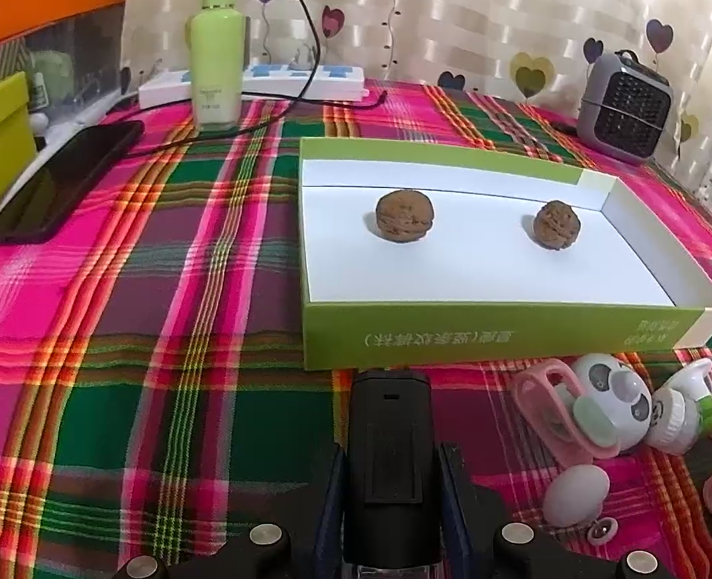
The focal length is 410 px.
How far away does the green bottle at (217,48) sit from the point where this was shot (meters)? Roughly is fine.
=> 0.29
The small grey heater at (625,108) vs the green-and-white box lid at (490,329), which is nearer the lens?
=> green-and-white box lid
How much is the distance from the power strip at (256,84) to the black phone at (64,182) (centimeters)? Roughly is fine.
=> 23
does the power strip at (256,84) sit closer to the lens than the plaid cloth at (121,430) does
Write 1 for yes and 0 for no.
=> 0
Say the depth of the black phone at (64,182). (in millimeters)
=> 247
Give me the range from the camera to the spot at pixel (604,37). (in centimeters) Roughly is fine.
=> 48
